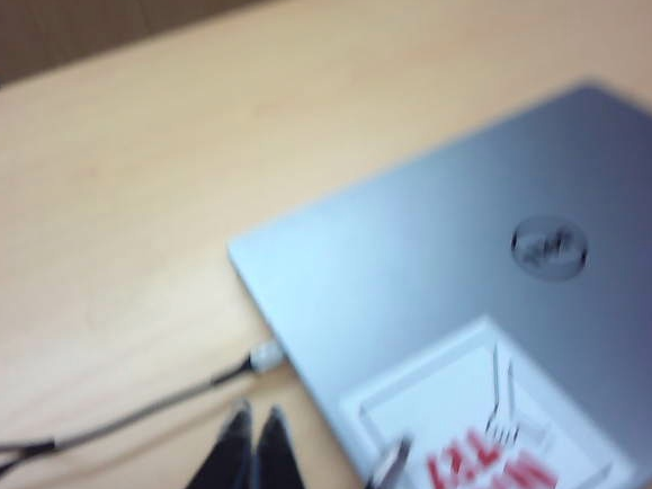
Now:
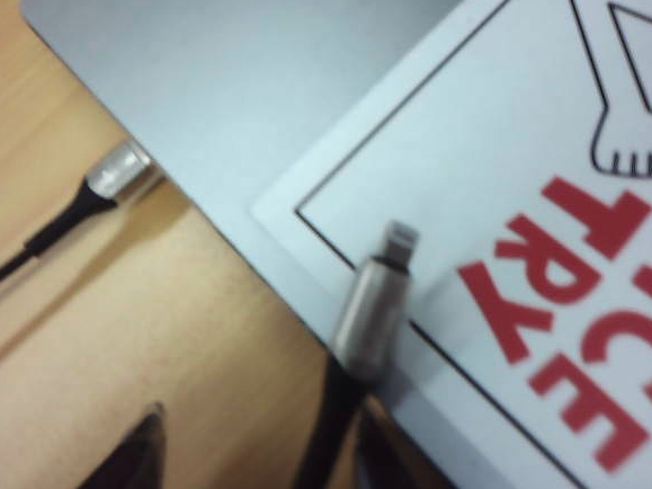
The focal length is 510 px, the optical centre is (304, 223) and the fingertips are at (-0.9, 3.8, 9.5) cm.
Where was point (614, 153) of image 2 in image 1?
[495, 429]
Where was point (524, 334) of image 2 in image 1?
out of view
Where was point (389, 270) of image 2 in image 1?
[402, 452]
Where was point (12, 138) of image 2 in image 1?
[195, 306]
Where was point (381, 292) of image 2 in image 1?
[394, 463]
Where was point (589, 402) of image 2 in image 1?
out of view
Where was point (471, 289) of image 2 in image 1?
[429, 468]
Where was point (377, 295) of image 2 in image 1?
[393, 465]
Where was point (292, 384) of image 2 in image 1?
out of view
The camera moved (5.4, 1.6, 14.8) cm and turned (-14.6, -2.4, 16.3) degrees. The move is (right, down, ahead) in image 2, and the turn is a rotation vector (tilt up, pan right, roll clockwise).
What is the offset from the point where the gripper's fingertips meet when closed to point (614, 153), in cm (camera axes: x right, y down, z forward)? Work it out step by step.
Same point in image 1: (495, 429)
Lens distortion: small
Corrected for the turn = (495, 429) rotated by (14.6, 2.4, -16.3) degrees = (539, 232)
Shift in y = 232 - 153 = 79 px
Pixels from centre = 232 - 223 = 9 px
Depth = (focal length × move down - pixels from centre × move ahead) / shift = (510 × 1.6 - 9 × 14.8) / 79 = (816 - 133.2) / 79 = 682.8 / 79 = 8.6 cm
Right of the camera = (x - centre x) × depth / focal length = (614 - 304) × 8.6 / 510 = 5.2 cm
Down from the camera = (y - centre y) × depth / focal length = (153 - 223) × 8.6 / 510 = -1.2 cm
From the fingertips = (right, down, depth) - fingertips = (5.2, -1.2, 8.6) - (-0.9, 3.8, 9.5) = (6.1, -5.0, -0.9) cm
Would the fingertips close on that exact spot? no
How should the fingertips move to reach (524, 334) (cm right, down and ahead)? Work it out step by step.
Same point in image 1: out of view, so can't triangulate
Depth by eye ≈ 8.6 cm
Right of the camera = (x - centre x) × depth / focal length = (524 - 304) × 8.6 / 510 = 3.7 cm
Down from the camera = (y - centre y) × depth / focal length = (334 - 223) × 8.6 / 510 = 1.9 cm
From the fingertips = (right, down, depth) - fingertips = (3.7, 1.9, 8.6) - (-0.9, 3.8, 9.5) = (4.6, -1.9, -0.9) cm
Would the fingertips close on that exact spot? no
